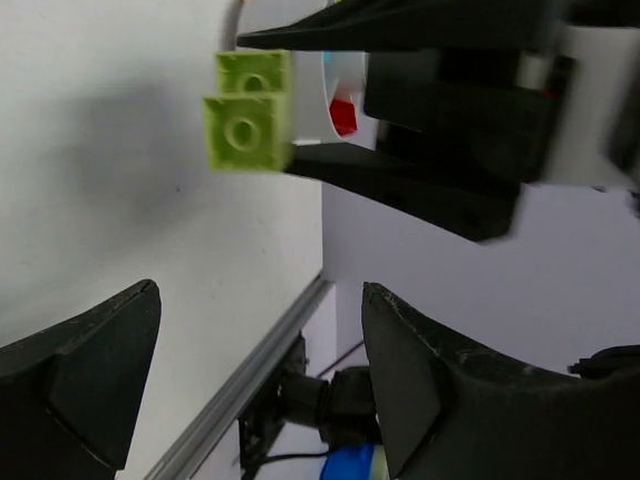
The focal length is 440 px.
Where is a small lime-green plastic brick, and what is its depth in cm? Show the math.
Pixel: (246, 131)
Edge pixels: (205, 131), (289, 131)
Apparent size = 289 - 205 = 84 px
Actual size ≈ 3.7 cm
Depth = focal length × actual size / apparent size = 440 × 3.7 / 84 = 19.4 cm
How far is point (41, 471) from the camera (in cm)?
7.6
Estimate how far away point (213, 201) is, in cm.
39.5
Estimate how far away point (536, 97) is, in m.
0.161
